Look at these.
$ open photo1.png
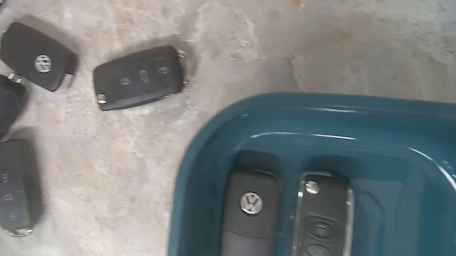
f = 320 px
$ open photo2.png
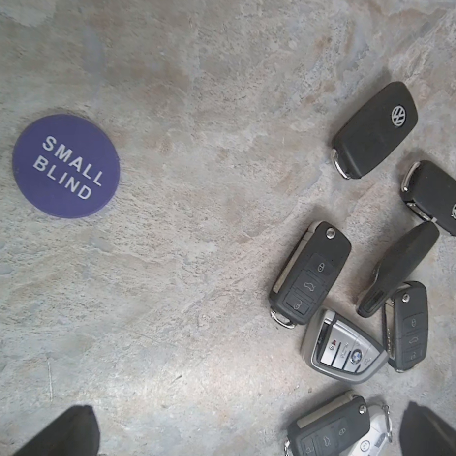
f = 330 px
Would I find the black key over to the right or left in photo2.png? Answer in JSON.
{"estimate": "right"}

